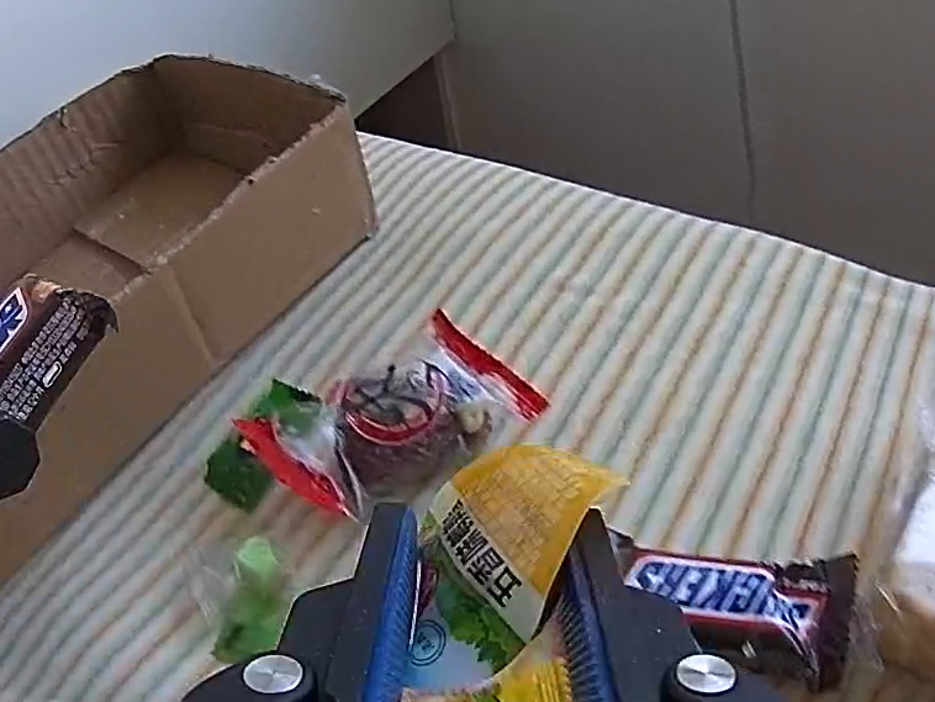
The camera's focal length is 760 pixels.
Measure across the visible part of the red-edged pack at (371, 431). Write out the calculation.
Physical span ~ 7.9 cm
Edges: (280, 482), (501, 360)
Span in pixels = sqrt((501 - 280)**2 + (482 - 360)**2) = 252 px
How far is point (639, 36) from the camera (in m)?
0.610
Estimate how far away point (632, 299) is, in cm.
27.7
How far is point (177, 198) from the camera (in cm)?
35.7
